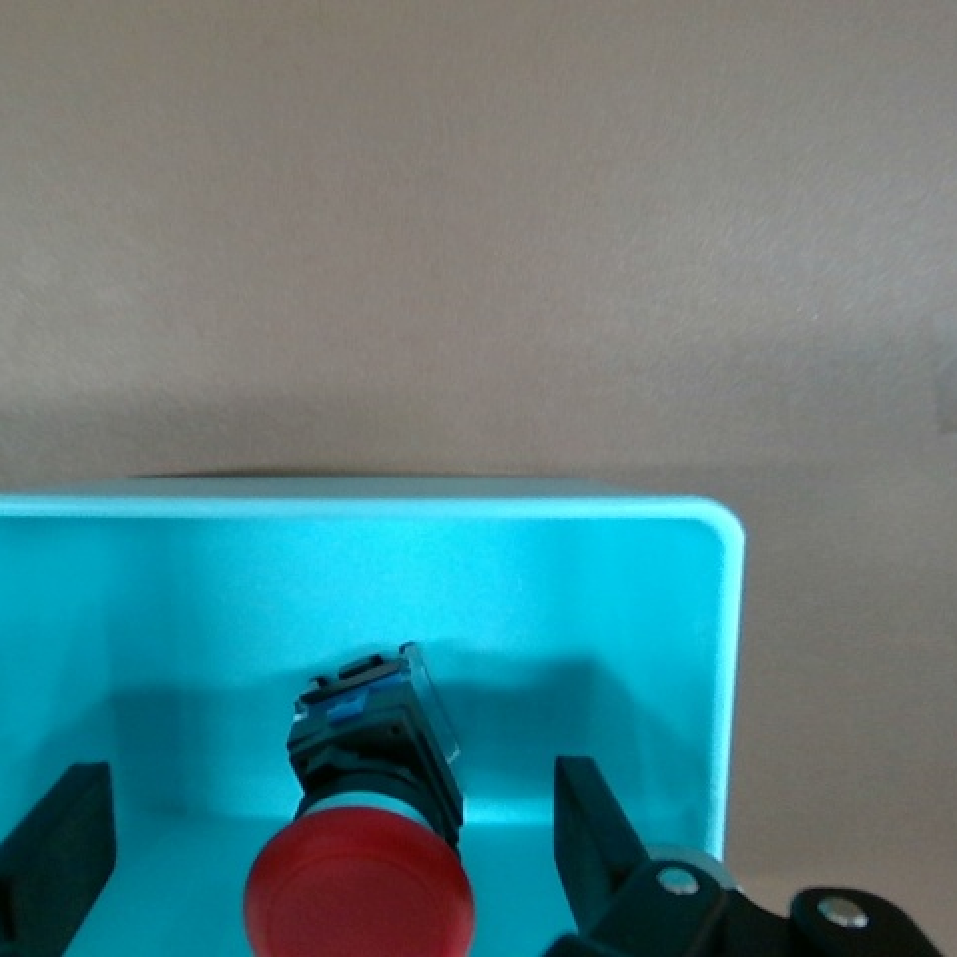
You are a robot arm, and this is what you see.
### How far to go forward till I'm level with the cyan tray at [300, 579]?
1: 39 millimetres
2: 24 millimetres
1: 39 millimetres

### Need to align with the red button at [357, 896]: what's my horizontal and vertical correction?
6 millimetres right; 0 millimetres down.

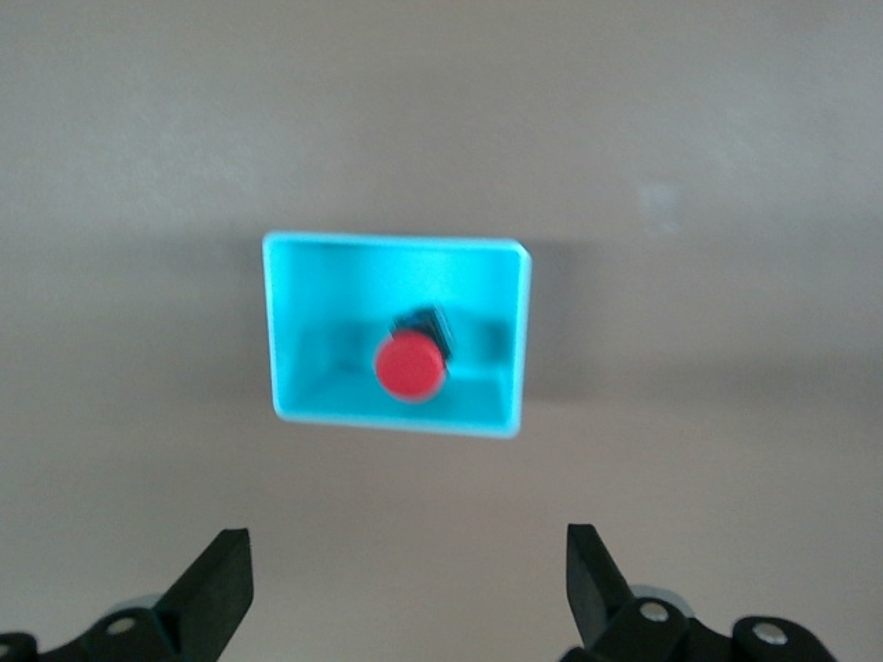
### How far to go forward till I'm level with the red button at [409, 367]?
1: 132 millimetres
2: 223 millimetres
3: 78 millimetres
1: 132 millimetres

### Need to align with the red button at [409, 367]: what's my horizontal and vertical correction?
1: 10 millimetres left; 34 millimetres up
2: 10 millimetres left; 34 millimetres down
1: 10 millimetres left; 34 millimetres up

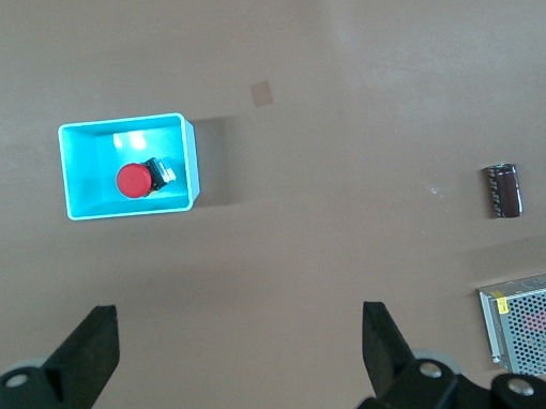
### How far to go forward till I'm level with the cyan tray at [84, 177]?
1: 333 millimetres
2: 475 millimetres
1: 333 millimetres

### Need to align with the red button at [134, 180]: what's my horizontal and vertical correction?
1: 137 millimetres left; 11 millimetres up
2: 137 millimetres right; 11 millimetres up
1: 137 millimetres left; 11 millimetres up

